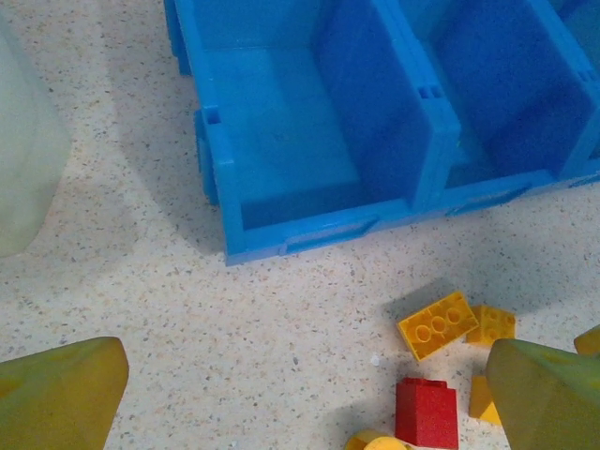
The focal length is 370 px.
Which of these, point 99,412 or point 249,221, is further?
point 249,221

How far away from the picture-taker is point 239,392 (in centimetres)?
25.8

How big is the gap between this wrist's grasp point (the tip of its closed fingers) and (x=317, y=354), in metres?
0.197

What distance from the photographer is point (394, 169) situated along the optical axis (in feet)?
0.918

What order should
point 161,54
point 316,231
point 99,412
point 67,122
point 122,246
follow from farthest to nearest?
point 161,54 > point 67,122 > point 122,246 > point 316,231 > point 99,412

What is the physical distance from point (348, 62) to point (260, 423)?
29.1cm

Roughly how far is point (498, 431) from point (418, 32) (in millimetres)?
401

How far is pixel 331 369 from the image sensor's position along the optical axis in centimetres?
27.7

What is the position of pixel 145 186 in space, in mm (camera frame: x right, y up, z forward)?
(-127, 31, 299)

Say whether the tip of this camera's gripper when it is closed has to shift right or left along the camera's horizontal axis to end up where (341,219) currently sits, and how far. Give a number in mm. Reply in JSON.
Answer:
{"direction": "right", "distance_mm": 28}

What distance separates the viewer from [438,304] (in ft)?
0.962

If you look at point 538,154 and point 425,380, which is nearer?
point 425,380

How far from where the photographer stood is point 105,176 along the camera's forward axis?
29.5 centimetres

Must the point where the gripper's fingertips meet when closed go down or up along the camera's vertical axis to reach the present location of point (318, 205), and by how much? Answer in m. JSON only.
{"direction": "up", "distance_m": 0.051}

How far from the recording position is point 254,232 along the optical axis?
0.245 meters

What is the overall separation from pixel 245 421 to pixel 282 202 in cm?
17.1

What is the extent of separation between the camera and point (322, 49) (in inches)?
13.92

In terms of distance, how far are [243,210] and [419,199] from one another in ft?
0.462

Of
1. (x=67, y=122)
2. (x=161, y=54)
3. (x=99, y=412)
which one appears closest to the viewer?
(x=99, y=412)

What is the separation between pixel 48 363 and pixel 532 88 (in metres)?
0.386

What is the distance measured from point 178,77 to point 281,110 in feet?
0.335

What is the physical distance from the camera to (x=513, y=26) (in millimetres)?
325

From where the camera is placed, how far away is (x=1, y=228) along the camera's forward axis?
22.8cm

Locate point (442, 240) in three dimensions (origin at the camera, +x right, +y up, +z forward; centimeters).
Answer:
(13.2, -1.5, 33.9)

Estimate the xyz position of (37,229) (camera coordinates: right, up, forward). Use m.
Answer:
(-0.192, -0.004, 0.264)

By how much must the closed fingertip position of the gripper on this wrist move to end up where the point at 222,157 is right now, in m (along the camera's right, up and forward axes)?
(-0.044, 0.071, 0.108)
